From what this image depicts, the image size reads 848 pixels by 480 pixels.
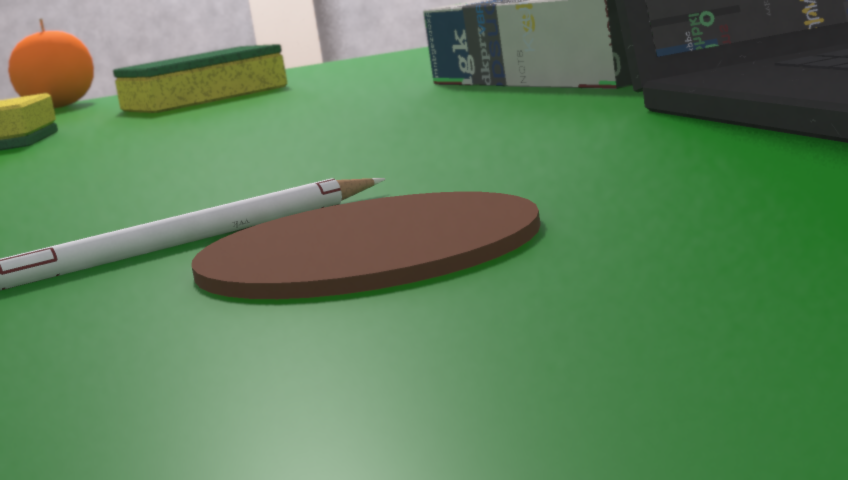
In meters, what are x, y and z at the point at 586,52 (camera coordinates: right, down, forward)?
(0.077, -0.089, 0.594)

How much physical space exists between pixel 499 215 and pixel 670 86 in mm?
172

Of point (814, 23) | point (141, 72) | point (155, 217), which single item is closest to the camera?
point (155, 217)

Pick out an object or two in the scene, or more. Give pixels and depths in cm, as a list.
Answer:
- coaster [366,245]: 31.9 cm

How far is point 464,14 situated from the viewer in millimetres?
678

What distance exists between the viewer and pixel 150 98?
2.647ft

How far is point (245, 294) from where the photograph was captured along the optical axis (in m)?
0.30

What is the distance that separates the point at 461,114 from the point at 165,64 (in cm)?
30.6

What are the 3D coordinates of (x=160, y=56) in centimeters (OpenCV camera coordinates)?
(-93.8, -65.3, 445.1)

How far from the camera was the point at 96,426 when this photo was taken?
8.89 inches

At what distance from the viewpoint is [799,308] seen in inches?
9.13

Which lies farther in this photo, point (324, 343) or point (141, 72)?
point (141, 72)

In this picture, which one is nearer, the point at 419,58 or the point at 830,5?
the point at 830,5

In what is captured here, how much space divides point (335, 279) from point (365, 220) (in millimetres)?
62

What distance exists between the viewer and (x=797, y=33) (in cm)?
51.6

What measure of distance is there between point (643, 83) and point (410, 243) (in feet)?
0.70

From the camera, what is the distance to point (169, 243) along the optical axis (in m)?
0.37

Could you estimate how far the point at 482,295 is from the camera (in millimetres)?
273
